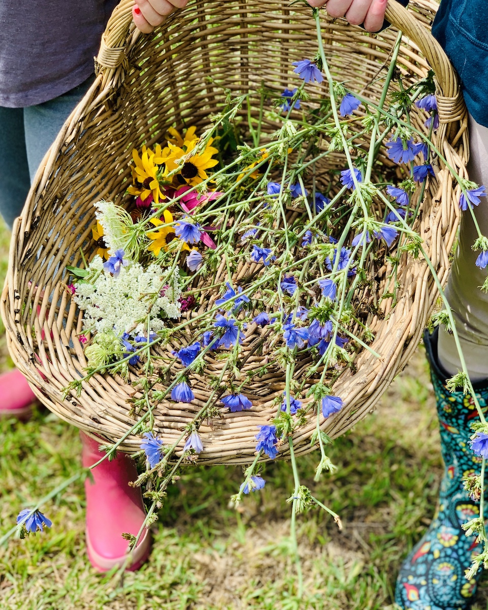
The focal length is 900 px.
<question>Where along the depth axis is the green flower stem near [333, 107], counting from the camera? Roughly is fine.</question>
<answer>871 mm from the camera.</answer>
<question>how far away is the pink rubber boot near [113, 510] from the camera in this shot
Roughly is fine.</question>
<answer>Approximately 1141 mm.</answer>
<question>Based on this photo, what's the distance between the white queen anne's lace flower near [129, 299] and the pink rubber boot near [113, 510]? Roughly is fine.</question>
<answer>I get 325 mm.</answer>
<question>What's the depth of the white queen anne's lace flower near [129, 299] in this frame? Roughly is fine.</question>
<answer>About 959 mm from the camera.</answer>
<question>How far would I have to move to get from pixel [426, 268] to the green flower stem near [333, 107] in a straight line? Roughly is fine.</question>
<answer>180 mm or so.</answer>
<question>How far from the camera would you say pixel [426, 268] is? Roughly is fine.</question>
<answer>Pixel [426, 268] sits about 862 mm away.</answer>
